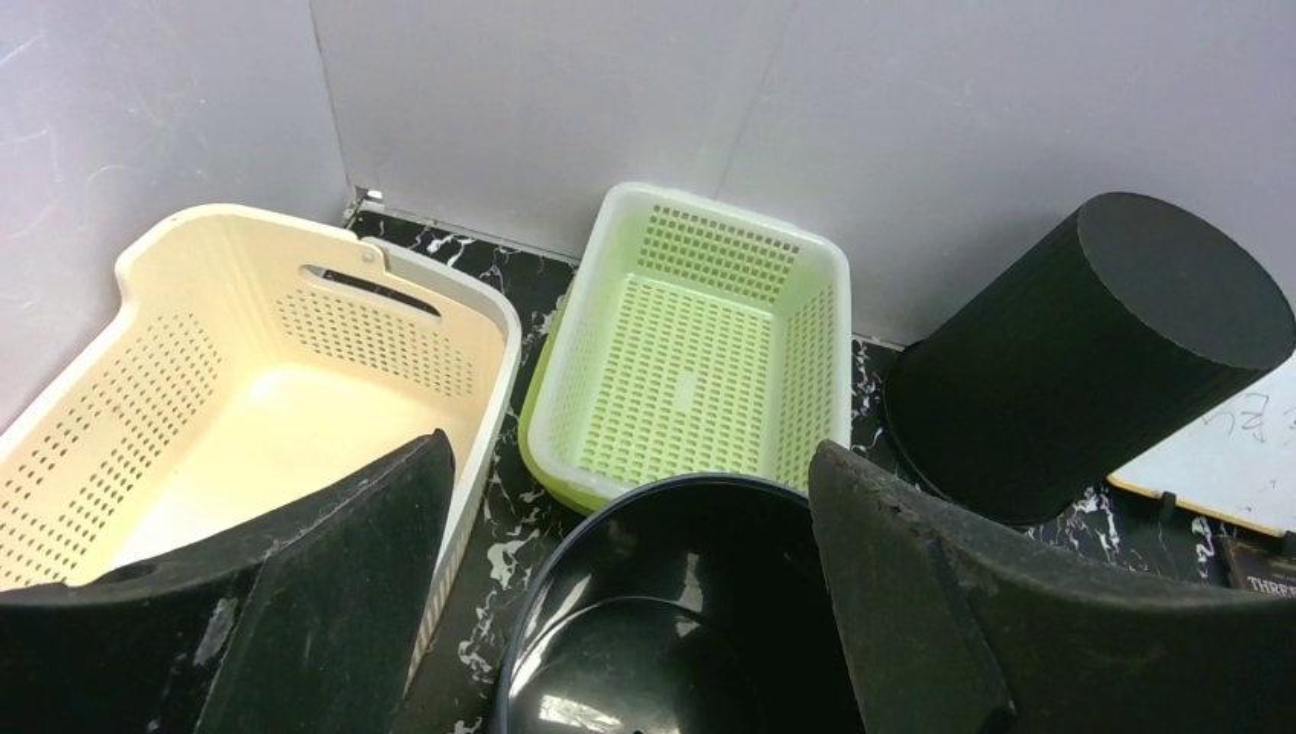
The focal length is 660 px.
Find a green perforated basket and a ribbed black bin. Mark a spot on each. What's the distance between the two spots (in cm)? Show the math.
Green perforated basket: at (690, 383), depth ≈ 68.8 cm
Ribbed black bin: at (1131, 321), depth ≈ 48.2 cm
Difference in the image plane ≈ 31.4 cm
Depth difference = 68.8 − 48.2 = 20.6 cm
Distance = √(difference in the image plane² + depth difference²) = √(31.4² + 20.6²) = 37.6 cm
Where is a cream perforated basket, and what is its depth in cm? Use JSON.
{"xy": [268, 370], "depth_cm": 59.5}
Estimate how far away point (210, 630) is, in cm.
6.7
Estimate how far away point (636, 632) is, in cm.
55.4
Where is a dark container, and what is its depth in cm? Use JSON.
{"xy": [673, 641], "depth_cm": 55.5}
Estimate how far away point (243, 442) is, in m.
0.565
